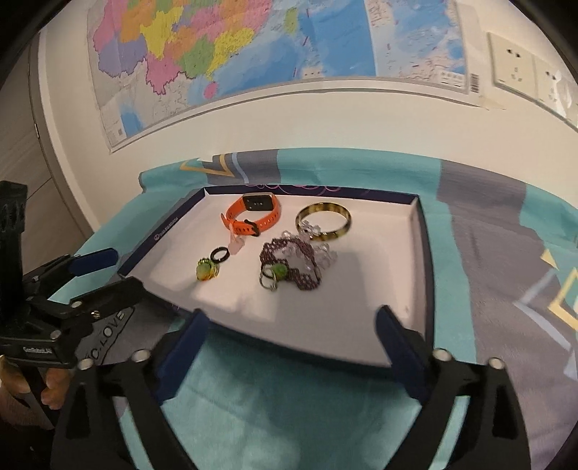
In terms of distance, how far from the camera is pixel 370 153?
0.932 feet

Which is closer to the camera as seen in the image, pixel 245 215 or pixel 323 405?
pixel 323 405

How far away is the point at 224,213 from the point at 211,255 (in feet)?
0.284

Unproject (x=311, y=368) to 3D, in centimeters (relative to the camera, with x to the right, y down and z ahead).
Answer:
(1.5, 7.8, 13.2)

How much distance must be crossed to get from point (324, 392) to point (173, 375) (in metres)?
0.094

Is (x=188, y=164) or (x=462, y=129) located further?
(x=188, y=164)

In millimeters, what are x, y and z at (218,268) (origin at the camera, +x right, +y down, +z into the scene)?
(-73, 19, 216)

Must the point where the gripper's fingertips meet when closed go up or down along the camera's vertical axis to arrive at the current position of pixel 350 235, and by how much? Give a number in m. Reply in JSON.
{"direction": "up", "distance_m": 0.051}

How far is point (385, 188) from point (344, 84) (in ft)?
0.534

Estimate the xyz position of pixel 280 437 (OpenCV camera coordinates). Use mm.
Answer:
(-6, 114, 99)

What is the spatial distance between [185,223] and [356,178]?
254 millimetres

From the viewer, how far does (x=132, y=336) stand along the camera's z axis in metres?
0.166

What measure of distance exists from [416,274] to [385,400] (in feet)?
0.358

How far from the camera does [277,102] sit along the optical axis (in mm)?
288

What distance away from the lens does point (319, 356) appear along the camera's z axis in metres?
0.110

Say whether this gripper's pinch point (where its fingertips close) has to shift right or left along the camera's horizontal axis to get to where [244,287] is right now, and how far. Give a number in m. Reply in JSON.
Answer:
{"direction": "left", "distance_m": 0.042}

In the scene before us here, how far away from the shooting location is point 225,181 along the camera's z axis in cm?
40.5

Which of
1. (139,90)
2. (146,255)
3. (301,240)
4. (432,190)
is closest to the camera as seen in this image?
(301,240)

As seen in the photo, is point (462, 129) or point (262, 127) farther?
point (262, 127)

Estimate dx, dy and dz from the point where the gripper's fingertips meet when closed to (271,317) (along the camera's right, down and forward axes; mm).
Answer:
(-16, 16, 37)

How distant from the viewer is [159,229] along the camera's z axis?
249 millimetres

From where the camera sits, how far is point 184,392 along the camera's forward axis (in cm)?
12.6

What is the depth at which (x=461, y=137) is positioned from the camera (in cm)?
21.2

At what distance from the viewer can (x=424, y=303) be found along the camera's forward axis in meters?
0.132

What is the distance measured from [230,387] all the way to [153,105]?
54.3cm

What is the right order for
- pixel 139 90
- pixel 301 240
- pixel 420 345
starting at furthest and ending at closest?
pixel 139 90 > pixel 301 240 > pixel 420 345

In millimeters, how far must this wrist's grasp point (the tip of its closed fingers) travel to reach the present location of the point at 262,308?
51
